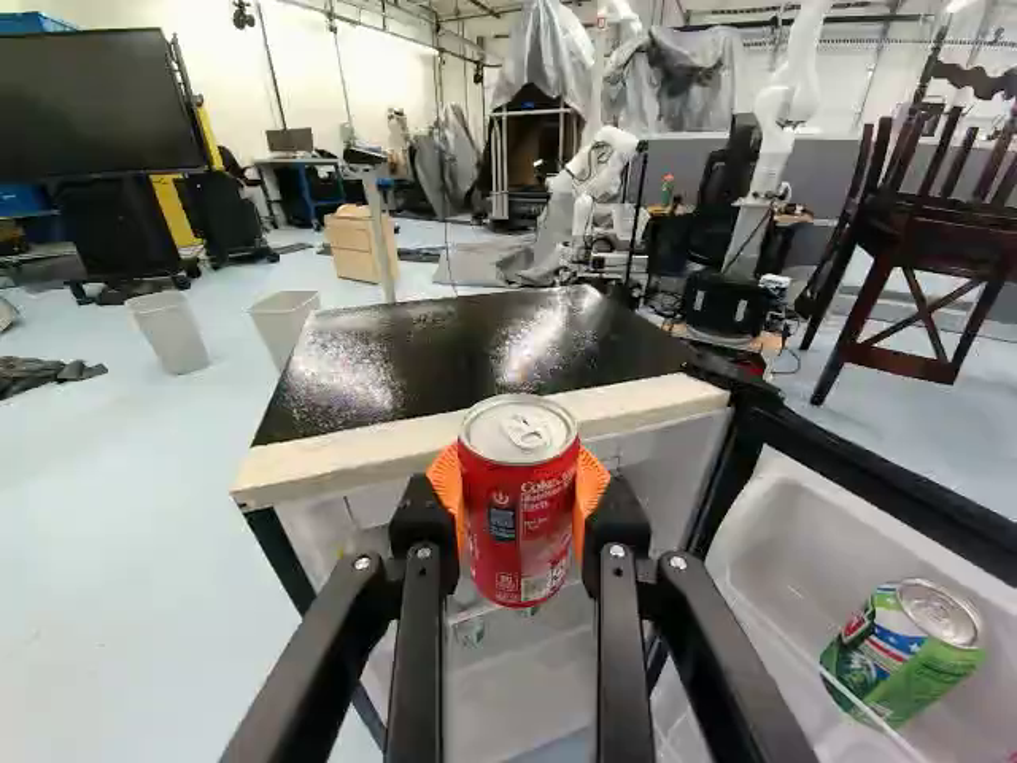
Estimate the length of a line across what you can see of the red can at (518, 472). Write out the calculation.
True size: about 11.4 cm
Endpoints: (518, 395), (518, 606)
Size in the image = 606 - 395 = 211 px
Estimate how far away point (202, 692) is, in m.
0.796
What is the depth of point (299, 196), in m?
5.954
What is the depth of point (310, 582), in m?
0.340
